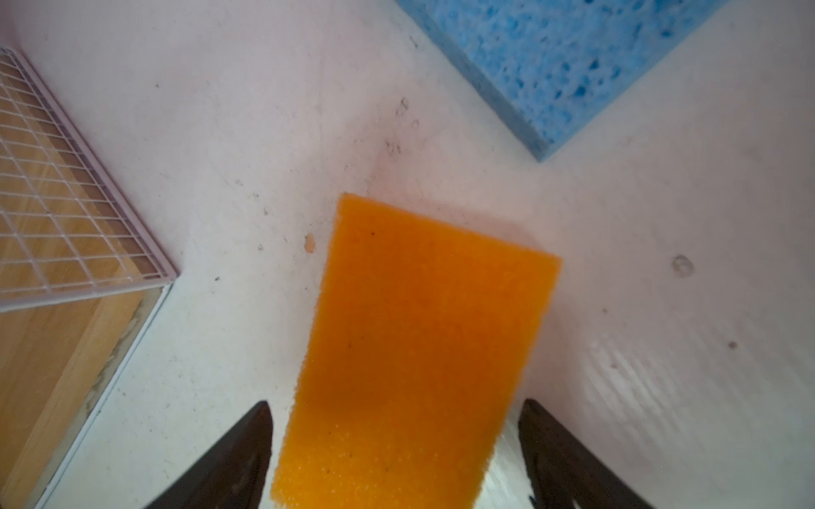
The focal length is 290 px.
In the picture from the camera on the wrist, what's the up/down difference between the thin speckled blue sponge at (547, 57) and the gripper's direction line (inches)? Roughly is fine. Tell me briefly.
You need 4 inches up.
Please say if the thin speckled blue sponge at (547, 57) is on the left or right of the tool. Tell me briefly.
right
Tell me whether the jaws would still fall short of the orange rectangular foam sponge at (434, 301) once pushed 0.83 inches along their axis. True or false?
false
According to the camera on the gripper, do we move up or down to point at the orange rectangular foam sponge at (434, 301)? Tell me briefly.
Up from the camera's view.
